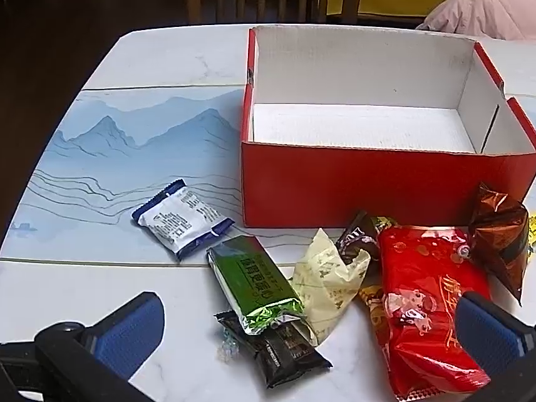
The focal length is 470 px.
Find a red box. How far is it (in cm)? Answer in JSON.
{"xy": [391, 181], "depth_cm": 40.6}
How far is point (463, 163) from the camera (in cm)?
39.0
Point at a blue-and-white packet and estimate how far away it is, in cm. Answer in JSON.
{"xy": [183, 220], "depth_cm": 42.3}
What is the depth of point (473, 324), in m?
0.120
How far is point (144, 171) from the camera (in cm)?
49.1
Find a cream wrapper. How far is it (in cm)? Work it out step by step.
Position in the image: (329, 285)
Endpoints: (295, 268), (350, 303)
Size in pixels = √((350 − 295)² + (303 − 268)²) = 65 px
Actual size ≈ 5.4 cm
Distance = focal length × actual size ÷ size in pixels = 470 × 5.4 ÷ 65 = 39.0 cm
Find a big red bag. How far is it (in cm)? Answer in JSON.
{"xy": [432, 307], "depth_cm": 33.8}
